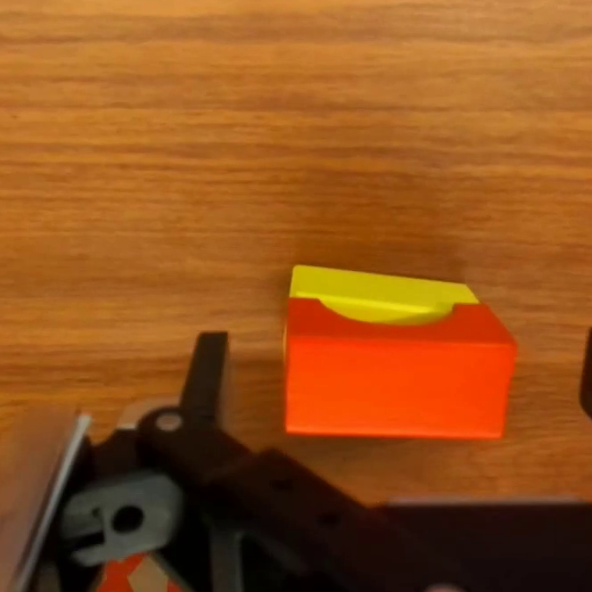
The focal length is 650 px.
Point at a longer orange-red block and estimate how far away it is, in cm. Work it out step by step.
Position in the image: (384, 379)
Opposite edges: (285, 365), (511, 372)
Size in the image = sqrt((511 - 285)^2 + (372 - 365)^2) = 226 px
Actual size ≈ 6.5 cm
Distance from the camera = focal length * actual size / size in the image = 650 * 6.5 / 226 = 18.7 cm
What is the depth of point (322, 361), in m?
0.186
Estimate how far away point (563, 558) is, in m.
0.085
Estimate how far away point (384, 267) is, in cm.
23.4
